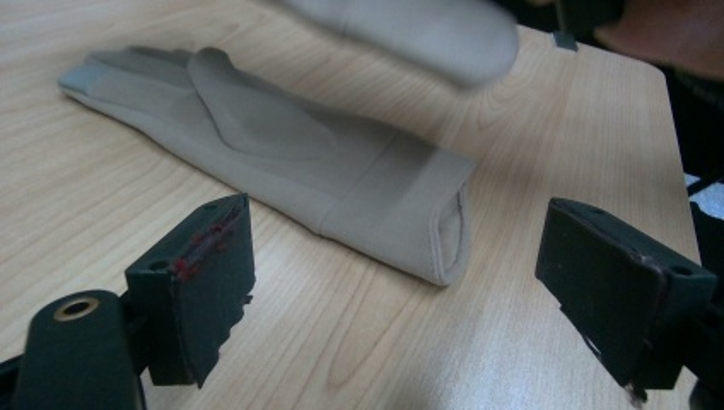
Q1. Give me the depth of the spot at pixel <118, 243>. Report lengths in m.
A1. Its depth is about 0.148 meters.

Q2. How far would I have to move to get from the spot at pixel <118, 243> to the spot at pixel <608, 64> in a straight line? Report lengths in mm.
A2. Roughly 424 millimeters.

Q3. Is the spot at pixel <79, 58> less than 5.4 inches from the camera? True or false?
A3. False.

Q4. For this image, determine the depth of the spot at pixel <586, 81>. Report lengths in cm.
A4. About 32.1 centimeters from the camera.

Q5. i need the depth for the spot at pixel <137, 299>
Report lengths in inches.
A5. It's 2.5 inches away.

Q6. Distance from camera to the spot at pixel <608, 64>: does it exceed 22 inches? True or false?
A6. False.

